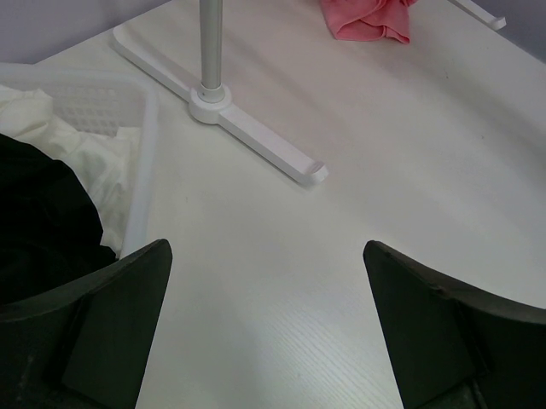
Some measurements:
For the fingertips to be even with the white laundry basket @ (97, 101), the arm must advance 23.1 centimetres.
Depth-wise, along the approach, the black garment @ (49, 221) lies in front of the fingers by 7.5 centimetres.
Seen from the camera, the white cloth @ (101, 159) lies at a depth of 31.6 centimetres.
Relative to the end effector, the white cloth falls on the left.
The TCP must translate sideways to align with the black garment @ (49, 221), by 17.4 centimetres to the left.
In this image, the white laundry basket sits on the gripper's left.
